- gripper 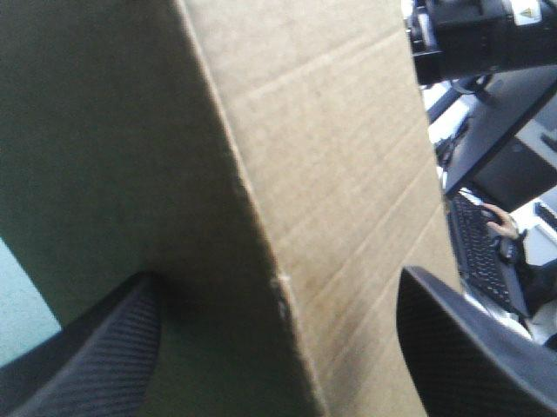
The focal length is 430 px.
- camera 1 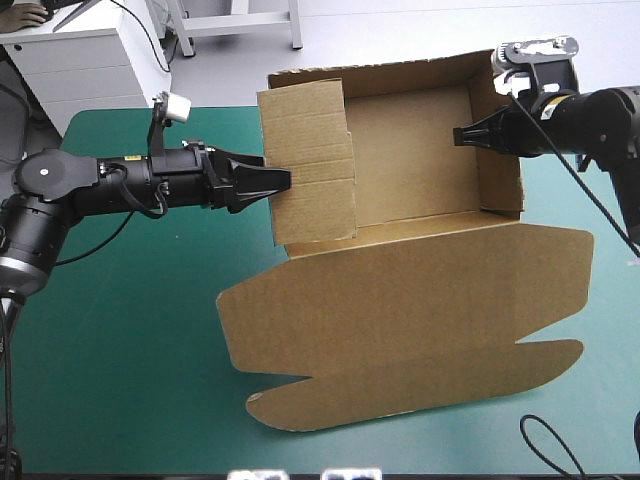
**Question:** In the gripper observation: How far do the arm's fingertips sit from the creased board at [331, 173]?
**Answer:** ~38 mm.

